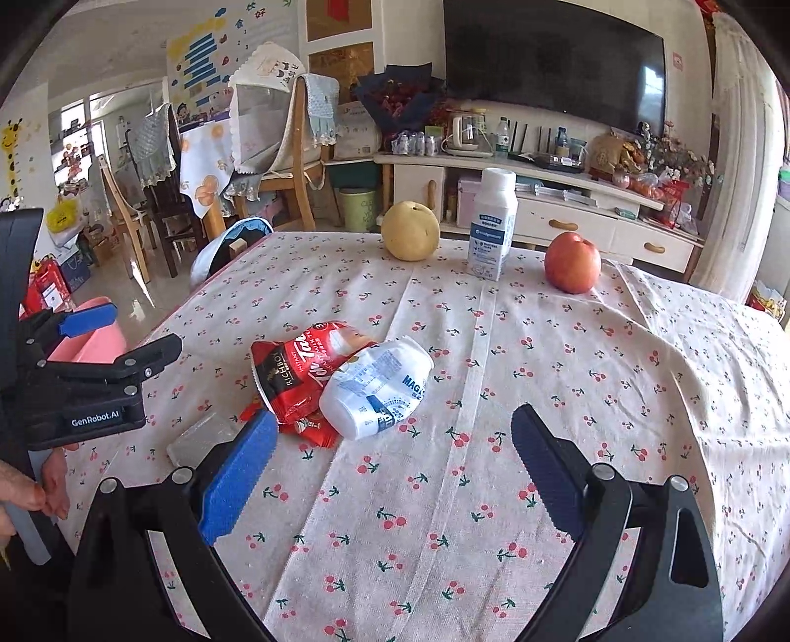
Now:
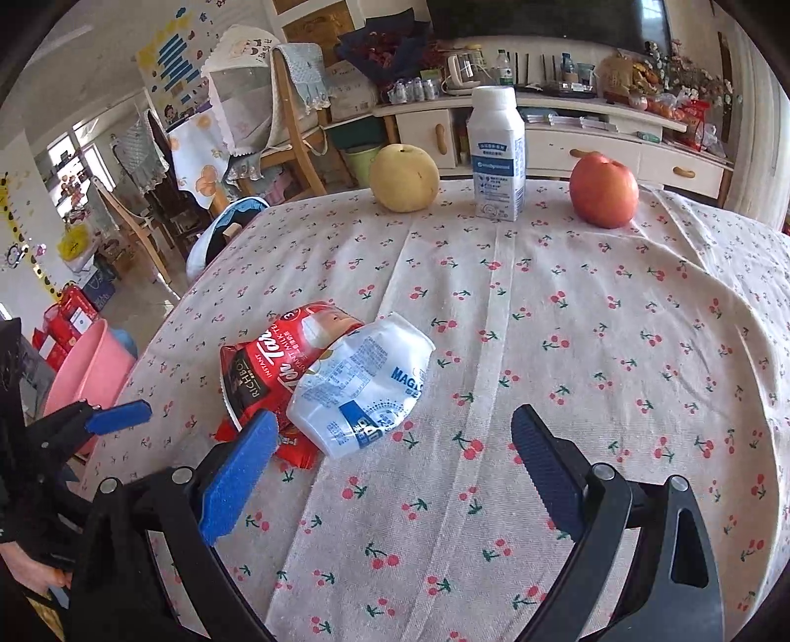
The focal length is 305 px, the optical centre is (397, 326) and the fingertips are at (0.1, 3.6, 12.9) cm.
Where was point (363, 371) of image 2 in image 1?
[381, 375]
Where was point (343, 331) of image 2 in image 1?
[363, 345]
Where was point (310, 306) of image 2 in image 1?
[336, 322]
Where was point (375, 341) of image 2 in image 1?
[393, 354]
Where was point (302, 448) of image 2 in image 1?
[324, 430]
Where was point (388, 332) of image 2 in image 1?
[402, 349]
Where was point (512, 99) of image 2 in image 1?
[512, 181]
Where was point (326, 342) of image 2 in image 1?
[349, 352]
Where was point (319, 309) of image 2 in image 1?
[341, 326]
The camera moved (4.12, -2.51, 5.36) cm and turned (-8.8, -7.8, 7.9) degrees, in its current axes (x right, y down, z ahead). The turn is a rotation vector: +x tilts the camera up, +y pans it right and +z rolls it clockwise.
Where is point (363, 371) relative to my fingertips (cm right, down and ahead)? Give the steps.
Match in image 1: (381, 375)
Lens distortion: small
Without the rotation = (381, 375) rotated by (8.8, 7.8, -7.9) degrees = (426, 327)
Parallax in x = 426 - 363 = 63 px
Pixels from centre = 426 - 397 = 29 px
Depth = (focal length × move right - pixels from centre × move ahead) / parallax = (305 × 4.12 - 29 × 5.36) / 63 = (1256.6 - 155.44) / 63 = 1101.16 / 63 = 17.5 cm
Right of the camera = (x - centre x) × depth / focal length = (363 - 397) × 17.5 / 305 = -2.0 cm
Down from the camera = (y - centre y) × depth / focal length = (371 - 326) × 17.5 / 305 = 2.6 cm
From the fingertips = (right, down, depth) - fingertips = (-2.0, 2.6, 17.5) - (0.1, 3.6, 12.9) = (-2.1, -1.0, 4.6) cm
Between the fingers? no
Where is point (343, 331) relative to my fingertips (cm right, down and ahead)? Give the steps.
Match in image 1: (363, 345)
Lens distortion: small
Without the rotation = (363, 345) rotated by (8.8, 7.8, -7.9) degrees = (404, 300)
Parallax in x = 404 - 343 = 61 px
Pixels from centre = 404 - 397 = 7 px
Depth = (focal length × move right - pixels from centre × move ahead) / parallax = (305 × 4.12 - 7 × 5.36) / 61 = (1256.6 - 37.52) / 61 = 1219.08 / 61 = 20.0 cm
Right of the camera = (x - centre x) × depth / focal length = (343 - 397) × 20.0 / 305 = -3.5 cm
Down from the camera = (y - centre y) × depth / focal length = (331 - 326) × 20.0 / 305 = 0.3 cm
From the fingertips = (right, down, depth) - fingertips = (-3.5, 0.3, 20.0) - (0.1, 3.6, 12.9) = (-3.6, -3.3, 7.1) cm
Between the fingers? no
